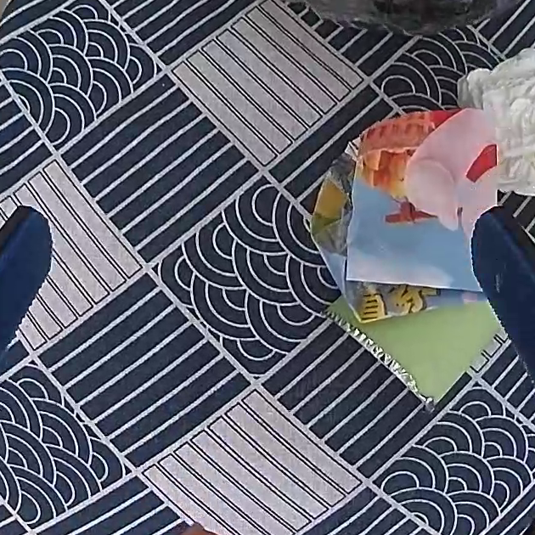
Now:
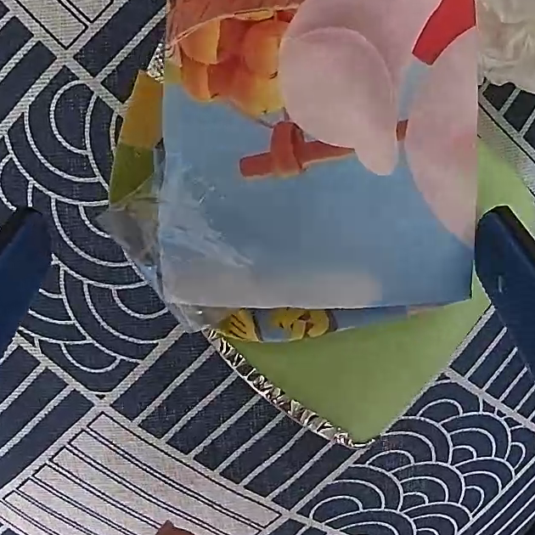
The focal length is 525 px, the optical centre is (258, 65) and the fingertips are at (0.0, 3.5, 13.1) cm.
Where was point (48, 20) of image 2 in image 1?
[254, 149]
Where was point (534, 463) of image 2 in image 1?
out of view
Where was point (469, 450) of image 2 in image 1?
[496, 447]
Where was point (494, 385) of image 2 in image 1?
[514, 396]
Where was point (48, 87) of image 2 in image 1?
[252, 187]
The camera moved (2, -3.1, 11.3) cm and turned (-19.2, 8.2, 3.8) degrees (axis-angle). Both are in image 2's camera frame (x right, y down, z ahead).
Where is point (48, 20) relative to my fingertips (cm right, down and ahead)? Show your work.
In image 1: (254, 149)
Lens distortion: too large to triangulate
Depth ≈ 13.9 cm
Right of the camera ≈ -5.9 cm
Down from the camera ≈ -1.2 cm
From the fingertips = (right, down, depth) − fingertips = (-5.9, -1.2, 13.9) − (0.0, 3.5, 13.1) = (-5.9, -4.7, 0.8) cm
If I closed now, would that point be between the fingertips? no
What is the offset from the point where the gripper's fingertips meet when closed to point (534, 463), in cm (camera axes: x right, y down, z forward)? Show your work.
In image 1: out of view, so can't triangulate
Depth ≈ 14.0 cm
Right of the camera ≈ 11.0 cm
Down from the camera ≈ 15.8 cm
From the fingertips = (right, down, depth) − fingertips = (11.0, 15.8, 14.0) − (0.0, 3.5, 13.1) = (11.0, 12.3, 0.9) cm
If I closed now, would that point be between the fingertips? no
